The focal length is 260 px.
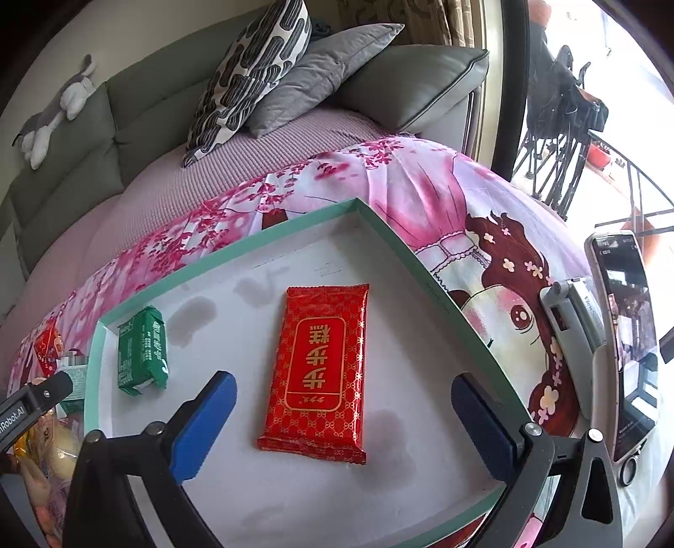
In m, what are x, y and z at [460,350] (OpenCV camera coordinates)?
(0.069, 0.031, 0.139)

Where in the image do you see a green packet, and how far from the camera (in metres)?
[141,350], 0.149 metres

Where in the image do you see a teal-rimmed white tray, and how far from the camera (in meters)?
(228,261), 0.205 meters

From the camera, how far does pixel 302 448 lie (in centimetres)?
12.2

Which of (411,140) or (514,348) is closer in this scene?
(514,348)

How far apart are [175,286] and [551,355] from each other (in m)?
0.306

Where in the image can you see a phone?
[628, 337]

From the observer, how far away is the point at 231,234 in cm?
25.5

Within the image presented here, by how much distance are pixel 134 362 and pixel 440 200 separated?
1.016 feet

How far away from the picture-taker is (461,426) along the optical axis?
0.397ft

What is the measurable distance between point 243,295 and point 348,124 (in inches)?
15.52

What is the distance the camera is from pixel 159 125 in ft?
1.868

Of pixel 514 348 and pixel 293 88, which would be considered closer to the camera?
pixel 514 348

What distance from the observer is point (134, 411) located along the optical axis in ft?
0.478

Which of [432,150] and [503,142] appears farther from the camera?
[503,142]

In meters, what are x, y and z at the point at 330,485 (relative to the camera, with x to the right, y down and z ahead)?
(-0.006, 0.101, 0.113)

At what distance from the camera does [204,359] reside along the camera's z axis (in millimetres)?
169

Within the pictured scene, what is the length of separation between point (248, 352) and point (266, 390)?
32 mm

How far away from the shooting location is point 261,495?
0.111 m

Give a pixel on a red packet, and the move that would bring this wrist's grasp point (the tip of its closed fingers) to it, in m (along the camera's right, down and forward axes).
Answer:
(322, 371), offset (-0.012, 0.005, 0.012)

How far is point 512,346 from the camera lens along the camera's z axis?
14.2 centimetres
